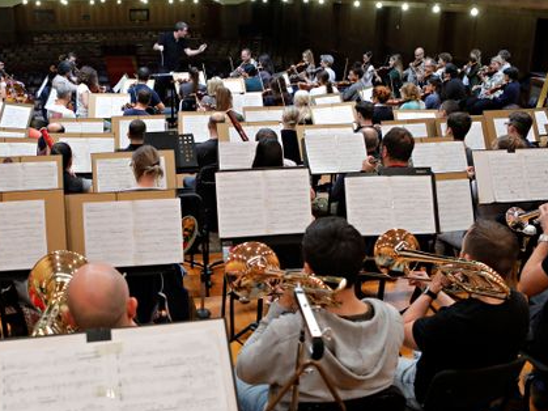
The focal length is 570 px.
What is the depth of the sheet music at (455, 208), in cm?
425.8
